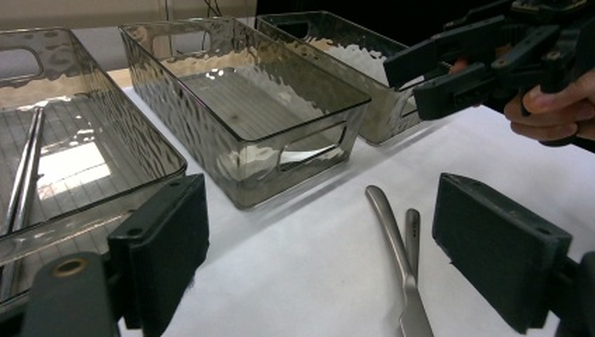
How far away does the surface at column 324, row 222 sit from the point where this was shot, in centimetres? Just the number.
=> 27.2
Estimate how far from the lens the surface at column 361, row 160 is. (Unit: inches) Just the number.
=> 13.8
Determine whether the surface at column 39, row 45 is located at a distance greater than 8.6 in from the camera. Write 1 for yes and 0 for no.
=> 1
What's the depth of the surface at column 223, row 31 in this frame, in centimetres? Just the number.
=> 43.2
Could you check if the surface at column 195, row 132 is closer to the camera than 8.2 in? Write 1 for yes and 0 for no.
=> 0
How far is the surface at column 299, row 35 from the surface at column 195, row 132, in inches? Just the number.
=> 13.3
